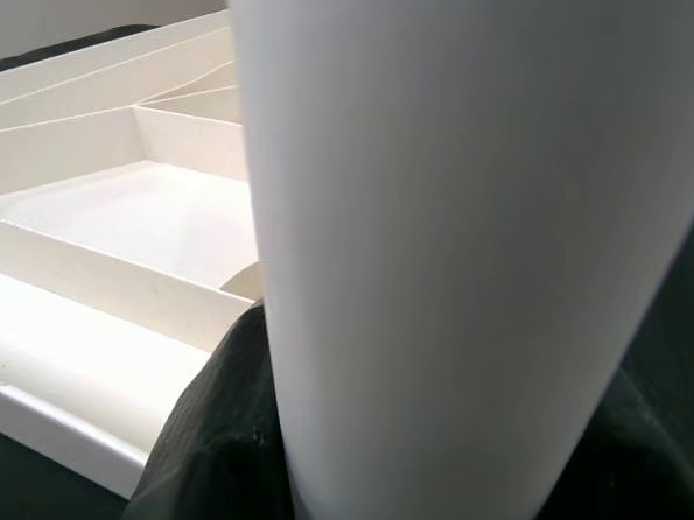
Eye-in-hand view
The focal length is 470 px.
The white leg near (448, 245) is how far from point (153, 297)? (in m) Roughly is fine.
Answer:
It's about 0.12 m.
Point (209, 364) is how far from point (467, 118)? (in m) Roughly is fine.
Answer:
It's about 0.05 m.
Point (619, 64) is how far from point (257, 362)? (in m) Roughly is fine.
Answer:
It's about 0.05 m.
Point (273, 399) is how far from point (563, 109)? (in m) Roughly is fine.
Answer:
It's about 0.05 m.
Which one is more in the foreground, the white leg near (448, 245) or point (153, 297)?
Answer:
The white leg near (448, 245) is closest.
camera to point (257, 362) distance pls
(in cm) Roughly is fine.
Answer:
Roughly 7 cm.
